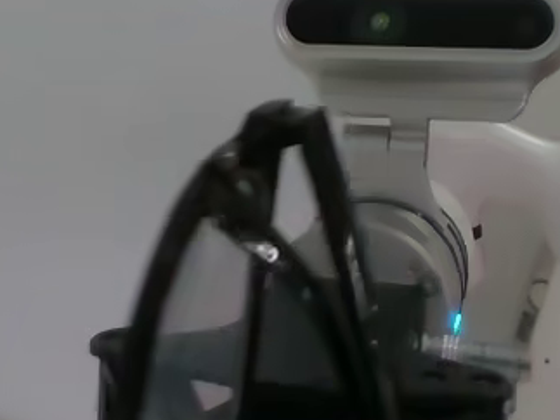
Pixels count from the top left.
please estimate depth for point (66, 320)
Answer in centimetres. approximately 77.2 centimetres
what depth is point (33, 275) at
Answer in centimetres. approximately 77.2 centimetres
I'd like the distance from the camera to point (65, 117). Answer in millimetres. approximately 766 millimetres
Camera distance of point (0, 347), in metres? approximately 0.776 metres
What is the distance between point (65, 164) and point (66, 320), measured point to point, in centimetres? approximately 11.3 centimetres
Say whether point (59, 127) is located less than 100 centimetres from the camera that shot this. yes
